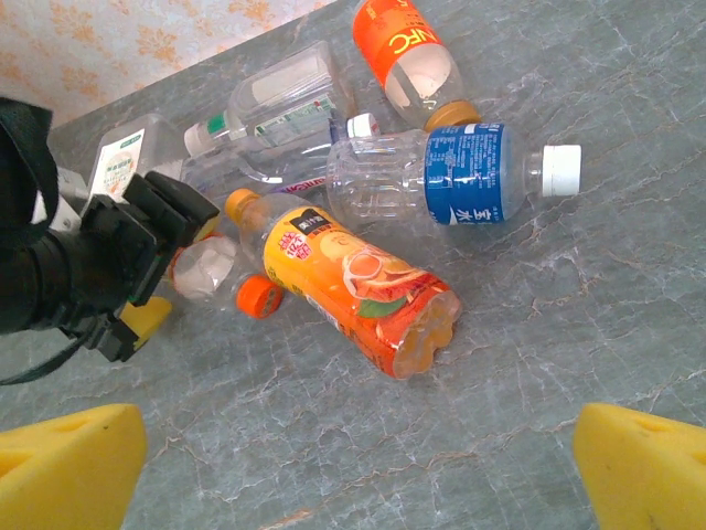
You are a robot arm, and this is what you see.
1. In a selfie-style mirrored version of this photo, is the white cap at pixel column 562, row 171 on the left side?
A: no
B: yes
B: yes
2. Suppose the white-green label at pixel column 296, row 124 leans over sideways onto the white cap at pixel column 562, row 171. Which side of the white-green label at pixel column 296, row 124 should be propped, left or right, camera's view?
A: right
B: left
A: right
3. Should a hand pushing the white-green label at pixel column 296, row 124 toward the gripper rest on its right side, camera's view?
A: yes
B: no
B: no
